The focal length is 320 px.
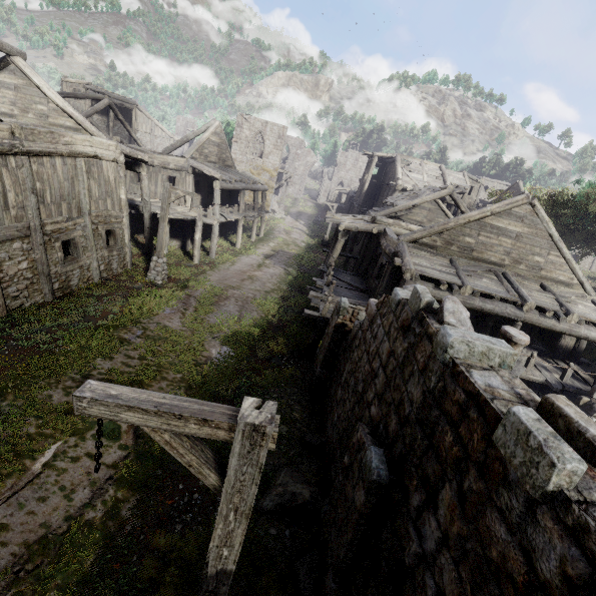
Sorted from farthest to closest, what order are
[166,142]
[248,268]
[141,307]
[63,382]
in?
[166,142], [248,268], [141,307], [63,382]

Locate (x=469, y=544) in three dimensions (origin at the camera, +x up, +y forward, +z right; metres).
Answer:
(-2.04, 2.67, 1.42)

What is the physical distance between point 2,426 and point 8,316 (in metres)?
5.46

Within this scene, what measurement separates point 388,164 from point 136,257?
2937cm

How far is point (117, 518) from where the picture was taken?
19.5ft

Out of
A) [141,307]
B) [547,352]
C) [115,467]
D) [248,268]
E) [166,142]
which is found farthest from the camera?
[166,142]

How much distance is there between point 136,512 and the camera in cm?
620

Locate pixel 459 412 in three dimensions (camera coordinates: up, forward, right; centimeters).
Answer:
(-112, 316, 159)

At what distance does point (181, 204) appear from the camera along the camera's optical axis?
19.5m

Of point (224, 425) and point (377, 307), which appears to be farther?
point (377, 307)

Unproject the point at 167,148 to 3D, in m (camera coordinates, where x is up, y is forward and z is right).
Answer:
(10.91, 23.33, -9.47)

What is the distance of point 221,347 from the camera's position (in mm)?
11796

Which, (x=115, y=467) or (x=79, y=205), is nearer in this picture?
(x=115, y=467)

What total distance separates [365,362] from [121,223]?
1397 centimetres

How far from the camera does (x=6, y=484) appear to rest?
5.99 metres

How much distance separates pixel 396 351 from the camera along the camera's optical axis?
5.26 m

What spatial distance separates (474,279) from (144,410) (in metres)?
12.8

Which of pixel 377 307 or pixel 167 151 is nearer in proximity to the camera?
pixel 377 307

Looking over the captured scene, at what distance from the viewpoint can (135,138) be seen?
2867 cm

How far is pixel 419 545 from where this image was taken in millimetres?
3382

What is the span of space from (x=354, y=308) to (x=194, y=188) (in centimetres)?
1831

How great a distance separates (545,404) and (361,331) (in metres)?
4.97

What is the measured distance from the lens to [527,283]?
13363 mm
